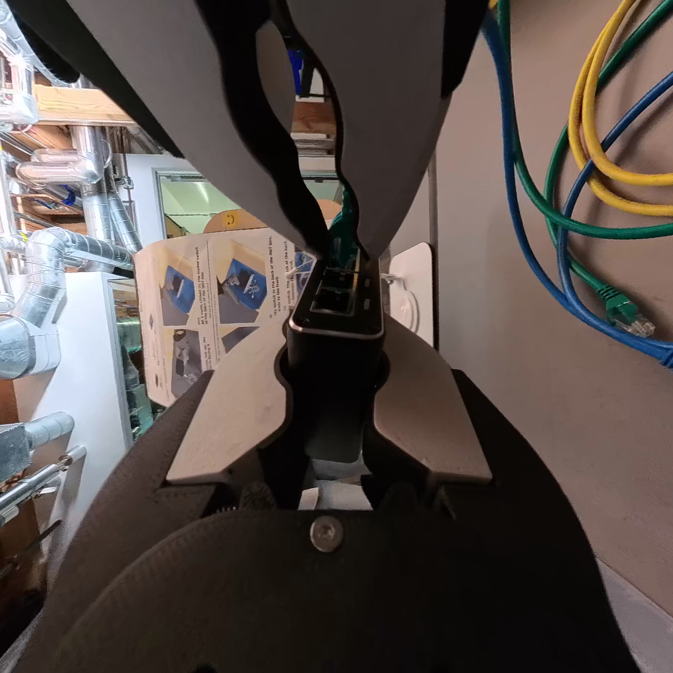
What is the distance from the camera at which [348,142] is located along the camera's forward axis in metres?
0.07

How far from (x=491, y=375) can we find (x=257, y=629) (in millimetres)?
334

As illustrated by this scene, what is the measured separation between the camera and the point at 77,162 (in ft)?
8.05

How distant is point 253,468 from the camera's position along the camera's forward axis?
0.216 ft

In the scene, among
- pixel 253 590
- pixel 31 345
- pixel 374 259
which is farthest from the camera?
pixel 31 345

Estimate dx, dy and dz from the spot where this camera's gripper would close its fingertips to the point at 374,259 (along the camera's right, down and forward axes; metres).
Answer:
(0.016, -0.022, -0.031)

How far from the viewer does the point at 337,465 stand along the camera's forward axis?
1.049 feet

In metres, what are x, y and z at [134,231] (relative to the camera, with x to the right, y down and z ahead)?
(-2.247, -1.168, 3.140)

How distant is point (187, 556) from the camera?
47 mm

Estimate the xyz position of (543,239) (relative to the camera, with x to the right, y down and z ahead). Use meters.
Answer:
(0.179, -0.084, 0.245)

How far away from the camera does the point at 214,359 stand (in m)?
0.45

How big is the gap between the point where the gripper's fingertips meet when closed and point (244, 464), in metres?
0.09

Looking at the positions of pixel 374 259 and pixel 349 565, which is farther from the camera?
pixel 374 259

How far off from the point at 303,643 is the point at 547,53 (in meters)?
0.38

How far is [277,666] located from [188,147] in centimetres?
10.3

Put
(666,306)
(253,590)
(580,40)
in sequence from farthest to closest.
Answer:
(580,40) → (666,306) → (253,590)

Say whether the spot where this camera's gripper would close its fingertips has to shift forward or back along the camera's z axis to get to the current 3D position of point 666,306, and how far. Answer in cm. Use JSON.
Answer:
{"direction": "forward", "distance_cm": 2.5}

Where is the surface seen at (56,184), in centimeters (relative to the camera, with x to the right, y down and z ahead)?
(-268.8, -146.3, 271.2)

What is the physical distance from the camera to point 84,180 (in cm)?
251.7

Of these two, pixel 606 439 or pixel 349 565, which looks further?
pixel 606 439

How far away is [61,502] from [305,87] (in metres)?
3.90

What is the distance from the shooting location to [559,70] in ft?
0.73

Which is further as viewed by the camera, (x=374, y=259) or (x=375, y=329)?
(x=374, y=259)

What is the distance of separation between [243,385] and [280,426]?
21 mm

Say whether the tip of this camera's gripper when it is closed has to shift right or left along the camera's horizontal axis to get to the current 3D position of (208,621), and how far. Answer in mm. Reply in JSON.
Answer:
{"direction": "left", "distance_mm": 18}

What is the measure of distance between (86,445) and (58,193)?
7.909 feet

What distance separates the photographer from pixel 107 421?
2466mm
